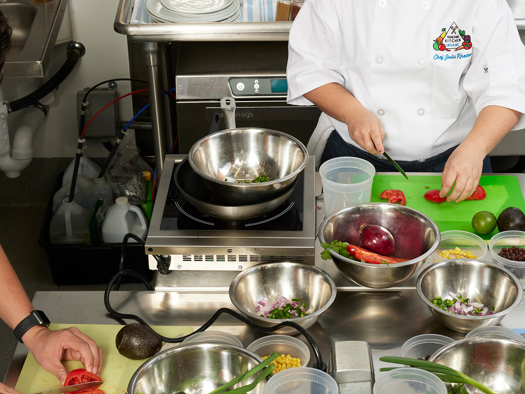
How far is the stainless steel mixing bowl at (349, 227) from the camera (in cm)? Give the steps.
Opposite edges: (319, 239), (439, 239)
True span ≈ 29.0 cm
Span in pixels = 439 − 319 = 120 px
Focal length ≈ 880 px
Distance from the camera = focal length × true span / span in pixels = 880 × 29.0 / 120 = 212.7 cm
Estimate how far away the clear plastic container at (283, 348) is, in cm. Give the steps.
Opposite edges: (246, 346), (311, 358)
True span ≈ 13.6 cm
Span in pixels = √((311 − 246)² + (358 − 346)²) = 66 px
Distance from the camera = focal length × true span / span in pixels = 880 × 13.6 / 66 = 181.3 cm
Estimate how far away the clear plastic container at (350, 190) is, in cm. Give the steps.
Opposite edges: (338, 157), (338, 211)
True span ≈ 13.9 cm
Span in pixels = 211 − 157 = 54 px
Distance from the camera = focal length × true span / span in pixels = 880 × 13.9 / 54 = 226.5 cm
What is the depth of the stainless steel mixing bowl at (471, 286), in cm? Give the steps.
Opposite edges: (416, 291), (522, 291)
True span ≈ 24.0 cm
Span in pixels = 522 − 416 = 106 px
Distance from the camera = focal length × true span / span in pixels = 880 × 24.0 / 106 = 199.2 cm
